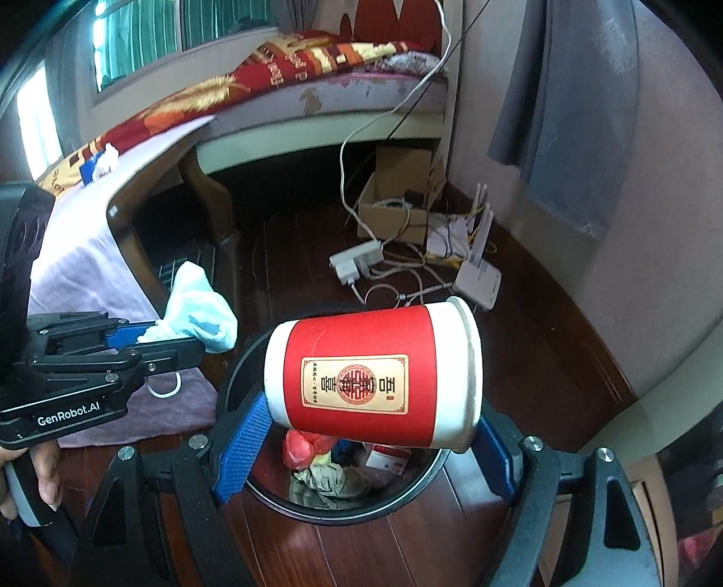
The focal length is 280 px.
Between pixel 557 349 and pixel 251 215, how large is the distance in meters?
1.070

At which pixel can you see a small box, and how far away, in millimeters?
(388, 456), 306 millimeters

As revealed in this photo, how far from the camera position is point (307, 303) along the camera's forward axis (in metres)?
0.652

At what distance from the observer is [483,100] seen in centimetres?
58.0

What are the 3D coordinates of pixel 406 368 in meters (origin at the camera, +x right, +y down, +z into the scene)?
(0.014, 0.019, 0.090)

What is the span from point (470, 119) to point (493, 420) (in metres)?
0.917

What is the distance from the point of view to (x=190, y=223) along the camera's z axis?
69.7 cm

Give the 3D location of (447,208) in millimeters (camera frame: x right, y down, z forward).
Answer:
(299, -373, 923)

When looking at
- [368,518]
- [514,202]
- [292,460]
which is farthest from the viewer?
[514,202]

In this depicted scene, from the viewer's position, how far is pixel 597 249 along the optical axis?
1.418 ft

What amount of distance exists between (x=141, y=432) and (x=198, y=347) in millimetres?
491

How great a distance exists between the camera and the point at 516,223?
2.205 ft

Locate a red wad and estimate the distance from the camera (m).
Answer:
(298, 446), 0.343 m

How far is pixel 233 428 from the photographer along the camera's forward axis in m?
0.077

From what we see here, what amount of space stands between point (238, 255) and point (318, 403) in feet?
2.215

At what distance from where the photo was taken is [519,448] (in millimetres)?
68

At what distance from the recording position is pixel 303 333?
107mm

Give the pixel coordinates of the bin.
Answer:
[343, 519]

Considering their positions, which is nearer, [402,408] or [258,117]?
[402,408]

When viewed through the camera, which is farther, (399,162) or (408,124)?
(399,162)
